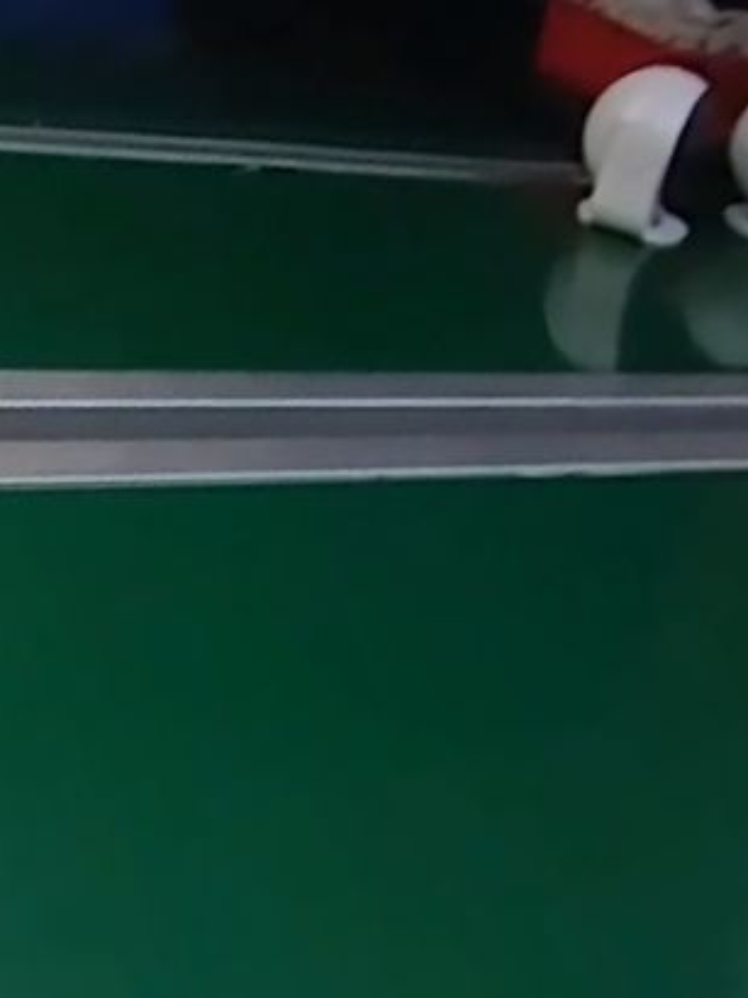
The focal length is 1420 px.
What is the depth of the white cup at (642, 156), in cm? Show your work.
Edges: (672, 65), (647, 245)
Actual size ~ 16.7 cm
Size in the image = sqrt((672 - 647)**2 + (245 - 65)**2) = 182 px
Distance from the camera = focal length * actual size / size in the image = 1420 * 16.7 / 182 = 130.3 cm
